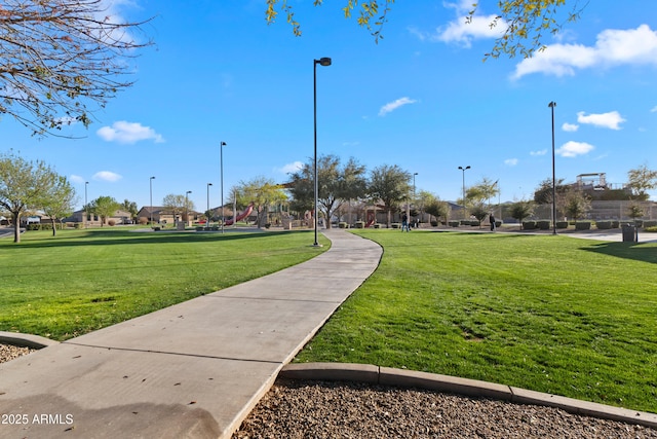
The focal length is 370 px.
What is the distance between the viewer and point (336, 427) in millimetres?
2852

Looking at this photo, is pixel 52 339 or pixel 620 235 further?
pixel 620 235

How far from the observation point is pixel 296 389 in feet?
11.4

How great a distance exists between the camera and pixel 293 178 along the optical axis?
1549 inches

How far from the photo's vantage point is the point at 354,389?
11.3 ft

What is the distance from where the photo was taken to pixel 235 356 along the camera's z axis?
160 inches

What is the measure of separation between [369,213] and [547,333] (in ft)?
157

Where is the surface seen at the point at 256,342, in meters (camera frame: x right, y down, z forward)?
(-0.87, 1.47, 4.46)

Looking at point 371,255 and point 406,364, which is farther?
point 371,255

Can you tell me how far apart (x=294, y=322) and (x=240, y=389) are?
2064mm

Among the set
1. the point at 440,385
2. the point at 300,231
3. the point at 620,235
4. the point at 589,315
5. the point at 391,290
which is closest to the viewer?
the point at 440,385

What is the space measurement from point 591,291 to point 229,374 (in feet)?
23.6

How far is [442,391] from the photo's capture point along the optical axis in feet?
11.2

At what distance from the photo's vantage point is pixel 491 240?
2325 cm

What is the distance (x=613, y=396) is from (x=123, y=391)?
166 inches

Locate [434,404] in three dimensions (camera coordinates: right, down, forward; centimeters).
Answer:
(90, 157, 317)

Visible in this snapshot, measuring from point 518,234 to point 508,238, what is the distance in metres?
4.43

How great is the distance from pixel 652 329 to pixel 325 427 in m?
4.70

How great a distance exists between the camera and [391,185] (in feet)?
156

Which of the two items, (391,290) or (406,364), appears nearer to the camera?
(406,364)

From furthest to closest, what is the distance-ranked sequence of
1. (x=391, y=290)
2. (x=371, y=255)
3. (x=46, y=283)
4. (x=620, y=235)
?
(x=620, y=235), (x=371, y=255), (x=46, y=283), (x=391, y=290)

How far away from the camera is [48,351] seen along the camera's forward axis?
169 inches

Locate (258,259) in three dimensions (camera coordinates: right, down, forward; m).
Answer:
(-2.58, 1.47, 13.70)
